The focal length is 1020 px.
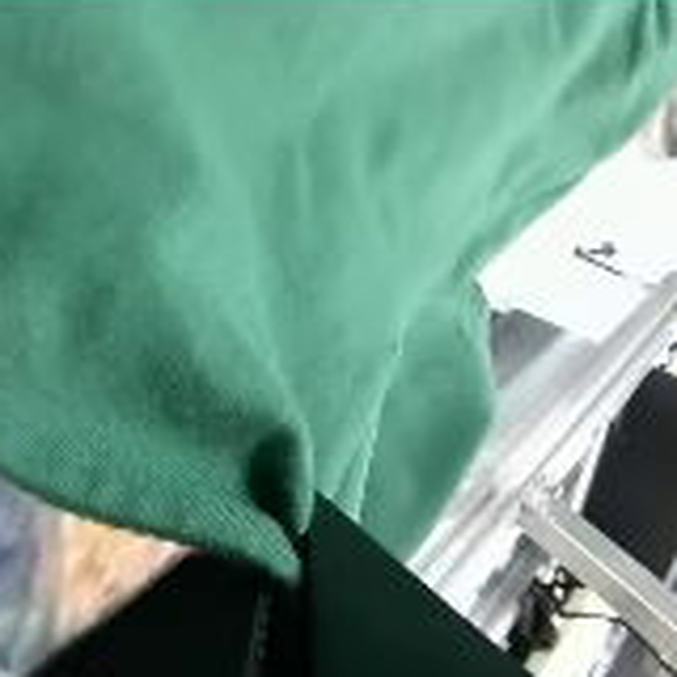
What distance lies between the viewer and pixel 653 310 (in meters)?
0.758

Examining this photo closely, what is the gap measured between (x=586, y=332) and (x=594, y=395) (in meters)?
0.060

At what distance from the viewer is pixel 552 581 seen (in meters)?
0.717

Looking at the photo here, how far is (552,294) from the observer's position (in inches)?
20.68

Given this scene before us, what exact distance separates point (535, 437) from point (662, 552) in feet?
0.554

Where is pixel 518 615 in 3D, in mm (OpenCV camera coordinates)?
(121, 187, 687)

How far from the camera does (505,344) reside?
488mm

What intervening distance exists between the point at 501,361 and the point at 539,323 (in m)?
0.047

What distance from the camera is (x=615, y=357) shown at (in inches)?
26.99

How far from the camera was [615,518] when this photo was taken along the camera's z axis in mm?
699

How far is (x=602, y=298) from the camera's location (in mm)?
609

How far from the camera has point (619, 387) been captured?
2.203ft

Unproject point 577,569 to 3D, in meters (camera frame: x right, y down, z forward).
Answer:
(0.123, 0.119, 0.528)

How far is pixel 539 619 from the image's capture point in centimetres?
70.1

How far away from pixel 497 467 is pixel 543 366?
0.060 m

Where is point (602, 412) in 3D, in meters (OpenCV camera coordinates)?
(0.165, 0.047, 0.645)
